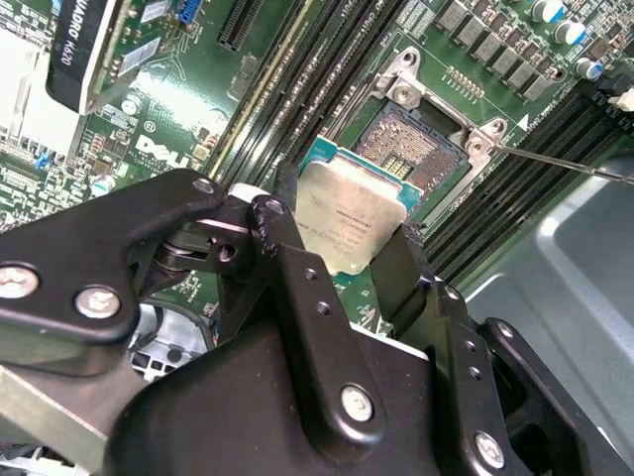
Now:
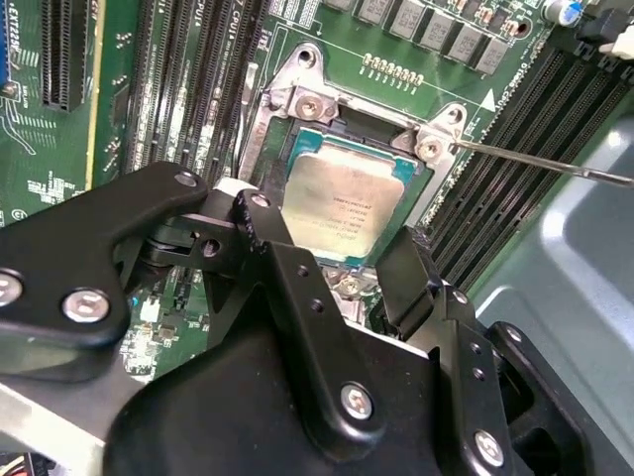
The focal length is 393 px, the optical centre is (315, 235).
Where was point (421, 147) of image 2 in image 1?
[470, 144]
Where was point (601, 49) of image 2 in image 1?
[610, 100]
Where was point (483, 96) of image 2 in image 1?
[521, 118]
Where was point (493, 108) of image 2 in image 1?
[525, 128]
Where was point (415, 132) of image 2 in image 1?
[469, 132]
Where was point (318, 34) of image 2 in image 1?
[422, 43]
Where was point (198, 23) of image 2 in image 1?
[344, 14]
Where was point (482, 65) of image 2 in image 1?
[528, 93]
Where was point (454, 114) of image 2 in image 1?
[497, 126]
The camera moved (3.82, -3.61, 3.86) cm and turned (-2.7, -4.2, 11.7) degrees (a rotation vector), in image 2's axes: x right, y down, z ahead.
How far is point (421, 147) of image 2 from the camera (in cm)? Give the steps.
In image 1: (470, 144)
Lens distortion: small
Corrected for the turn = (470, 144) rotated by (2.7, 4.2, -11.7) degrees = (482, 87)
Shift in x = 482 − 421 = 61 px
Pixels from centre = 482 − 315 = 167 px
Depth = (focal length × move right − pixels from centre × move ahead) ÷ shift = (393 × 3.82 − 167 × 3.86) ÷ 61 = (1501.26 − 644.62) ÷ 61 = 856.64 ÷ 61 = 14.0 cm
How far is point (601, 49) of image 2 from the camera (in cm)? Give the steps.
In image 1: (610, 100)
Lens distortion: small
Corrected for the turn = (610, 100) rotated by (2.7, 4.2, -11.7) degrees = (626, 5)
Shift in y = 5 − 49 = -44 px
Pixels from centre = 5 − 235 = -230 px
Depth = (focal length × move down − pixels from centre × move ahead) ÷ shift = (393 × (-3.61) − (-230) × 3.86) ÷ (-44) = (-1418.73 − (-887.8)) ÷ (-44) = -530.93 ÷ (-44) = 12.1 cm
